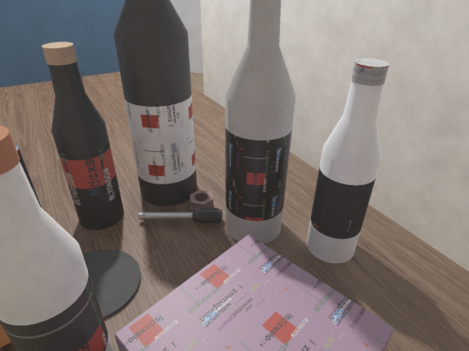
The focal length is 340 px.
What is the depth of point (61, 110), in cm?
37.3
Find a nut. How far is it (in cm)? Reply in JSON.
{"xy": [200, 197], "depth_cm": 50.4}
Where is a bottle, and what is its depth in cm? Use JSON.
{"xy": [348, 167], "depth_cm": 33.8}
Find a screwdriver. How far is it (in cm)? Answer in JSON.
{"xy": [196, 216], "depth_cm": 45.6}
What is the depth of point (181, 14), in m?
3.190
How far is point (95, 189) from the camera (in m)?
0.422
